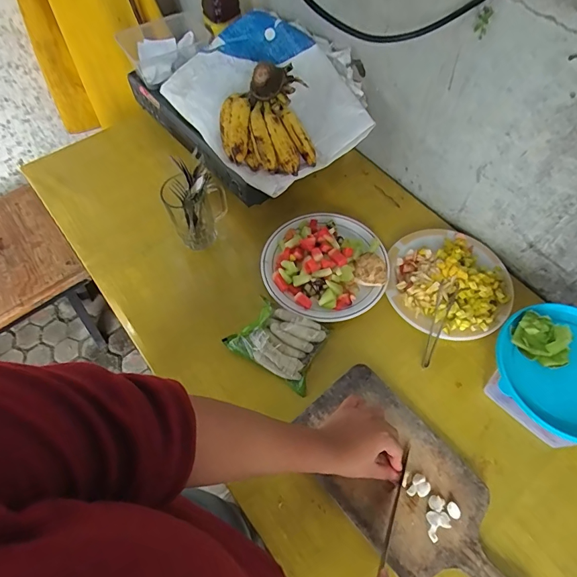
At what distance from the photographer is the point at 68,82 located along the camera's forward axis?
1.06 meters

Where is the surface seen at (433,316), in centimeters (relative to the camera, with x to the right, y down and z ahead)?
(24.1, 4.6, 66.1)

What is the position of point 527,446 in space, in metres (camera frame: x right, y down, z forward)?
(0.349, 0.231, 0.583)

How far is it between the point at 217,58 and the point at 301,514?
0.81m

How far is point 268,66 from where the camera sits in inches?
26.66

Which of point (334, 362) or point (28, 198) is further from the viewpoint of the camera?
point (28, 198)

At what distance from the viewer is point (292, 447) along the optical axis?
1.449 ft

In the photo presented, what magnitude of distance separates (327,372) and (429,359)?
6.39 inches

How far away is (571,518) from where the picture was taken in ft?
1.78

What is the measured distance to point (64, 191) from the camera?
2.704ft

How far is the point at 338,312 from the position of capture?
0.67 metres

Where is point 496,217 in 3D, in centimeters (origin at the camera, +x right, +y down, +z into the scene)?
(36.3, -12.4, 69.7)

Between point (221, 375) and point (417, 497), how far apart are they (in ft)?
1.10

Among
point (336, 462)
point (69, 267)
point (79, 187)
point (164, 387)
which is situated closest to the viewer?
point (164, 387)

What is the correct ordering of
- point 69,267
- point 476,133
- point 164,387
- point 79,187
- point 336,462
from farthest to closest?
point 69,267 → point 79,187 → point 476,133 → point 336,462 → point 164,387

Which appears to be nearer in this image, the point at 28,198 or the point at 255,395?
the point at 255,395

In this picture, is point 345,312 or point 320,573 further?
point 345,312

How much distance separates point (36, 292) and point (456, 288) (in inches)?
38.44

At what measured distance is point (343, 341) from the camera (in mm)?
658

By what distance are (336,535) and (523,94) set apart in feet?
2.10

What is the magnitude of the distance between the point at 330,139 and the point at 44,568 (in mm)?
707

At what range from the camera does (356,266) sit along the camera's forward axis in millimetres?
693

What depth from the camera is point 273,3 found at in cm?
83.6
